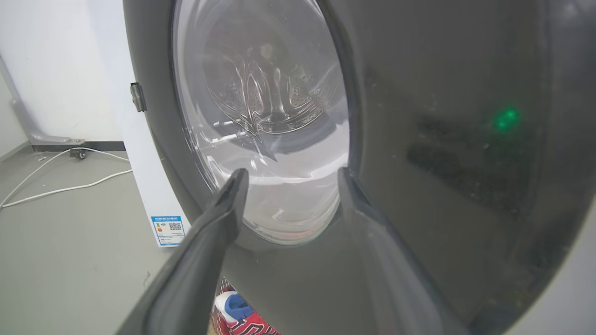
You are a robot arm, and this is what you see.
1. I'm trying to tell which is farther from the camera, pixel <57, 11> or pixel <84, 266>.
Pixel <57, 11>
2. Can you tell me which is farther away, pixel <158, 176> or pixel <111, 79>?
Pixel <158, 176>
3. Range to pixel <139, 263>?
59.8 centimeters
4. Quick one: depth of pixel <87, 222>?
69.8 centimeters
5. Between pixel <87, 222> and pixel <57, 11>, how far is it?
73.1 centimeters
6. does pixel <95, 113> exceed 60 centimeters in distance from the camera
Yes
